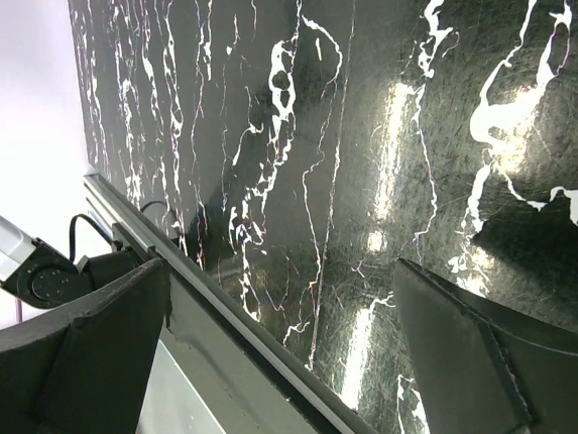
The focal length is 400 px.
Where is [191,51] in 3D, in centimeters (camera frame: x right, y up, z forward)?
(-7.8, 13.1, 31.2)

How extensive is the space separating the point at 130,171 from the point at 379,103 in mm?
398

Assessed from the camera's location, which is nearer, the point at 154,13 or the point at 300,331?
the point at 300,331

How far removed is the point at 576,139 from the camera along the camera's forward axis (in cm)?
12.4

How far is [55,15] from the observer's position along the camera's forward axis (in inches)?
23.95

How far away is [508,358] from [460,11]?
0.413ft

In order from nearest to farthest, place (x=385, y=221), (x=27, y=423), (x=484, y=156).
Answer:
(x=27, y=423) → (x=484, y=156) → (x=385, y=221)

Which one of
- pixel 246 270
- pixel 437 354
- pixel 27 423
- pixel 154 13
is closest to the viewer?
pixel 27 423

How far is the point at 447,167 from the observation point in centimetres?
16.0

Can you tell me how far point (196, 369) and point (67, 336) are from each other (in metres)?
0.387

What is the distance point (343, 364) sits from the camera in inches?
9.30

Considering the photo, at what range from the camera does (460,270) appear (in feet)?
0.540

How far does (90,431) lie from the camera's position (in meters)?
0.089

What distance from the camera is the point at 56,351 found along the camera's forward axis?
0.076m

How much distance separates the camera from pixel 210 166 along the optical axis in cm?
32.3

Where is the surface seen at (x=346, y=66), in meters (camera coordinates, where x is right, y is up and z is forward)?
(0.028, 0.073, 0.191)

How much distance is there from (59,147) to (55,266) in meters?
0.329

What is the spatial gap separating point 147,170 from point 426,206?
14.02 inches

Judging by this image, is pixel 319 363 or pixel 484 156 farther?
pixel 319 363

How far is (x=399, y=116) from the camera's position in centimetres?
17.3

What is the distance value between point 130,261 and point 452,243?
16.85 inches

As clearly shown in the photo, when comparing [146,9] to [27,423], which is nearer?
[27,423]

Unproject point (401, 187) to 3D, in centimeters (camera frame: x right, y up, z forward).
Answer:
(5.1, 1.3, 18.0)
